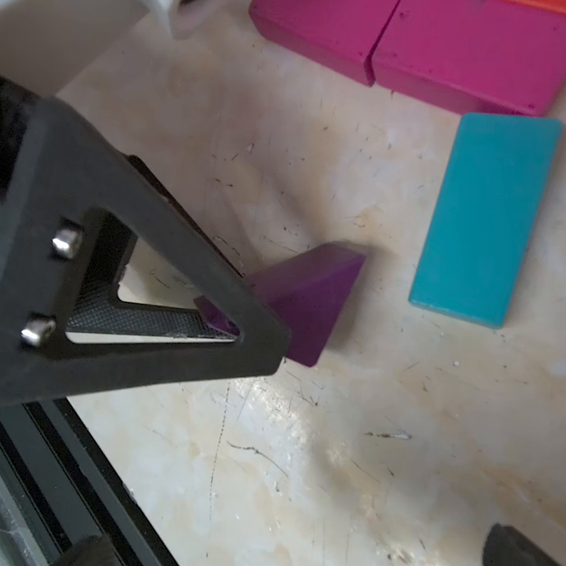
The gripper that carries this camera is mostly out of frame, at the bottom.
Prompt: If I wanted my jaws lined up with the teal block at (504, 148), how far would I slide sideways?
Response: For the teal block at (504, 148): 2.5in to the right.

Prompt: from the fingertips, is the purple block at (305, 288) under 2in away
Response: No.

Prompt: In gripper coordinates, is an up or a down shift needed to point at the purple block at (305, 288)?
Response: In the gripper frame, pointing straight at the purple block at (305, 288) requires the gripper to move up.

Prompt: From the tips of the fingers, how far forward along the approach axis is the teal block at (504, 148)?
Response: 2.8in or so.

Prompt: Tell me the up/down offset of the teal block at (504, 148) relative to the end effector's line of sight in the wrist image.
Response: Approximately 3.2in up.

